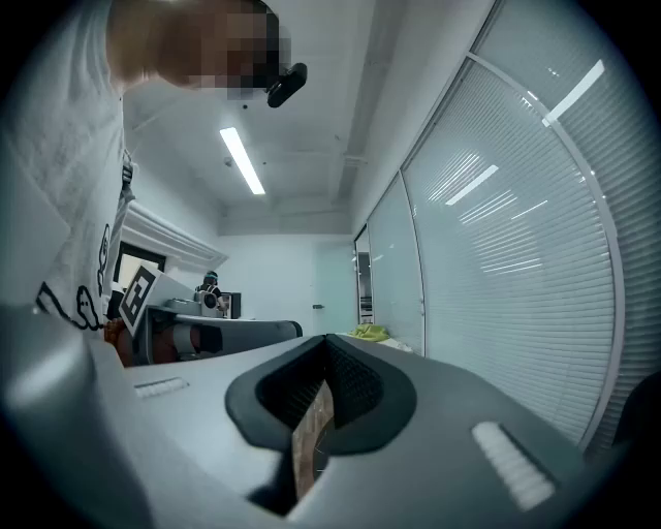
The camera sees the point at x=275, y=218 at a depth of 3.33 meters.
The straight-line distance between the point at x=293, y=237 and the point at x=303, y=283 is 1.01 meters.
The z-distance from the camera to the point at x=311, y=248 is 3.23 meters.
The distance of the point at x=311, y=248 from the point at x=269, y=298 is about 1.33 meters.
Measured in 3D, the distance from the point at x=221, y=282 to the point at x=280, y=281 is 1.35 meters.
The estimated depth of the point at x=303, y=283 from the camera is 3.07 meters.
